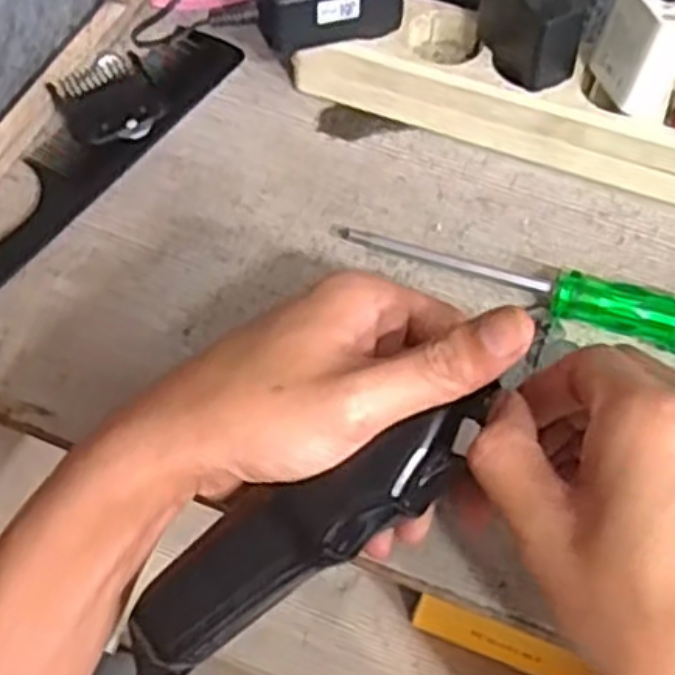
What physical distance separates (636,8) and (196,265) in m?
0.226

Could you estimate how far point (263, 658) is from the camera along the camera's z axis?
626 mm

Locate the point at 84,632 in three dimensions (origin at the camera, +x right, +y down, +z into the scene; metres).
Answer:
(-0.091, 0.106, 0.333)

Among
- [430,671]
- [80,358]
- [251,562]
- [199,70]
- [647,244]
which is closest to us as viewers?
[251,562]

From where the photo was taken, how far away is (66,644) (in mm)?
328

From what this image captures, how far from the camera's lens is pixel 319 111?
48.9cm

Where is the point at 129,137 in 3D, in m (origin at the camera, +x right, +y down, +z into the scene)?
(-0.102, -0.099, 0.468)

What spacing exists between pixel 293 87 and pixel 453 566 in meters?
0.269

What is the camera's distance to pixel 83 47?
1.642 feet

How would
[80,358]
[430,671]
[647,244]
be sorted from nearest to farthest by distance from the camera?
[80,358] → [647,244] → [430,671]

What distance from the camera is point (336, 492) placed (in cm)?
32.2

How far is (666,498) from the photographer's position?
24.6 centimetres

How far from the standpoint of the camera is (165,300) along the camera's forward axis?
16.66 inches

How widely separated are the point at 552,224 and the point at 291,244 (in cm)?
12.7

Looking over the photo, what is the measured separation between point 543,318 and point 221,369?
0.543 feet

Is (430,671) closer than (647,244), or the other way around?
(647,244)

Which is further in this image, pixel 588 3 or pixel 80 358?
pixel 588 3

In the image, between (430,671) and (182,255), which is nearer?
(182,255)

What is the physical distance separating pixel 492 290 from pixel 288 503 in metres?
0.159

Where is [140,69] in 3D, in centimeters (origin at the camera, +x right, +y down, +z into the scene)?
(-10.2, -13.9, 49.4)

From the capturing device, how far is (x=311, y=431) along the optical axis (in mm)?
308

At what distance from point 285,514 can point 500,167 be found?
0.231 metres

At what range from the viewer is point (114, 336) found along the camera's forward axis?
16.10 inches
